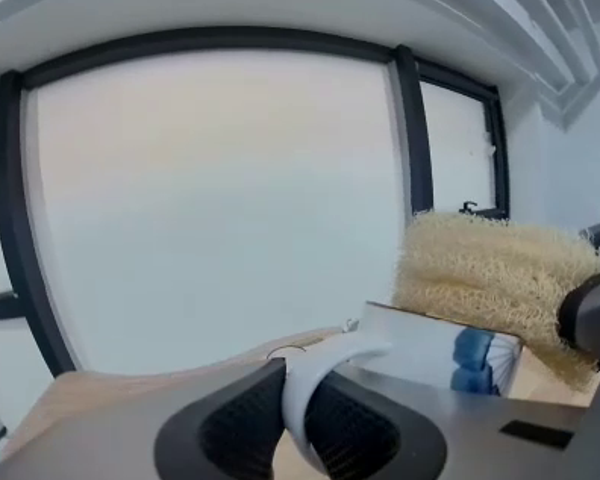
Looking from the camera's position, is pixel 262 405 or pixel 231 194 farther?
pixel 231 194

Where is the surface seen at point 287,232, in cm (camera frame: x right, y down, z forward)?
(-4.8, -2.8, 85.1)

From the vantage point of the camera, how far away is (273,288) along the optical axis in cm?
86.1

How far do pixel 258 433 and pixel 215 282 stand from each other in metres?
0.778

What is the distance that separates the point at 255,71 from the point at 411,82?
0.684 m

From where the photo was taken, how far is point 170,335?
0.757 meters

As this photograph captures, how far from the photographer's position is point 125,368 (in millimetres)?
710

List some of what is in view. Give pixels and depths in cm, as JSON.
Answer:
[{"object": "small white cup", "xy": [305, 391], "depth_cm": 7.9}]

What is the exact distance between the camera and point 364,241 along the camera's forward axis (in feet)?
3.173

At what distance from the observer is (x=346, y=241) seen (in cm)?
93.7

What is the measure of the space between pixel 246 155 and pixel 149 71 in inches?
18.78

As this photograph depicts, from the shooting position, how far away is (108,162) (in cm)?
62.0

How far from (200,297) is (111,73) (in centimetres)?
89.5

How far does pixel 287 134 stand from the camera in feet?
2.643

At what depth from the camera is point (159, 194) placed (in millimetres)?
692

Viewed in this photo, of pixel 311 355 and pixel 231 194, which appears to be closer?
pixel 311 355

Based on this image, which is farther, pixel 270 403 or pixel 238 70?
pixel 238 70

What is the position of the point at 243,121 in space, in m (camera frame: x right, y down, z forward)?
(-0.198, -0.420, 0.750)
